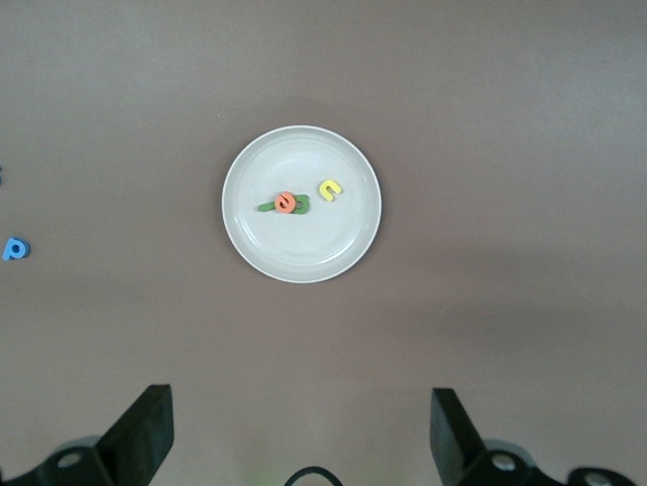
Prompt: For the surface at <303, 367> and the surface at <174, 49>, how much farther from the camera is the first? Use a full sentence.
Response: The depth gap between the surface at <174, 49> and the farther surface at <303, 367> is 8.3 cm.

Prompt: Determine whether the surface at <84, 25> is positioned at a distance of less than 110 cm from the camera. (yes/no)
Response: yes

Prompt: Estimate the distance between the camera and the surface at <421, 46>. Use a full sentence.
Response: The surface at <421, 46> lies at roughly 52.3 cm from the camera.

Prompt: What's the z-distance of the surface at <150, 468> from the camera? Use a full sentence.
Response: The range from the camera to the surface at <150, 468> is 13.5 cm.

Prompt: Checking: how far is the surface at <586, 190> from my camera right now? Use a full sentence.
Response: As far as I can tell, the surface at <586, 190> is 55.1 cm from the camera.

